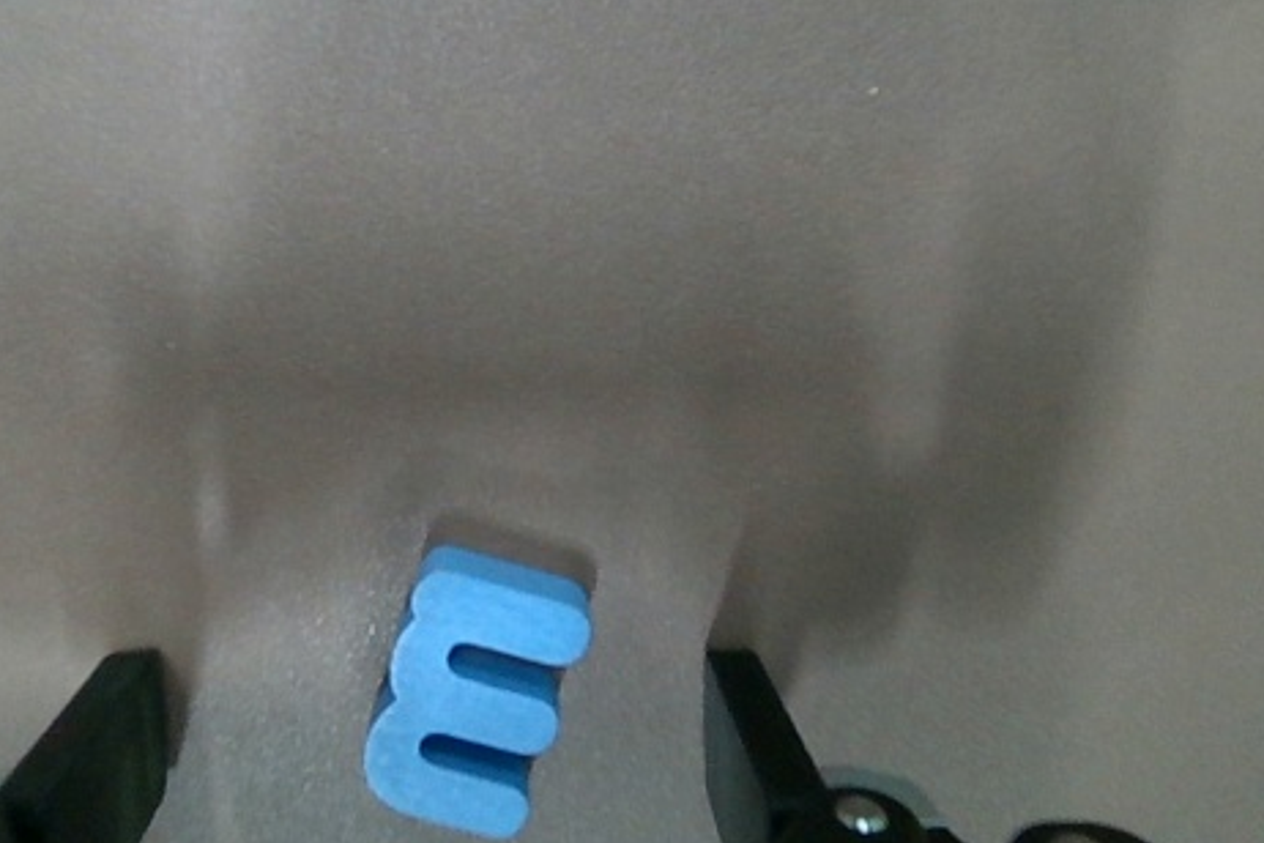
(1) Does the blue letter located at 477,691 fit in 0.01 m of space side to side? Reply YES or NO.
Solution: NO
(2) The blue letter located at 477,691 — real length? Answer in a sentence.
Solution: The longest side of the blue letter located at 477,691 is approximately 0.037 m.
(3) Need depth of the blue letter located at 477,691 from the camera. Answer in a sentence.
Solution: The camera's distance to the blue letter located at 477,691 comes out to 0.138 m.
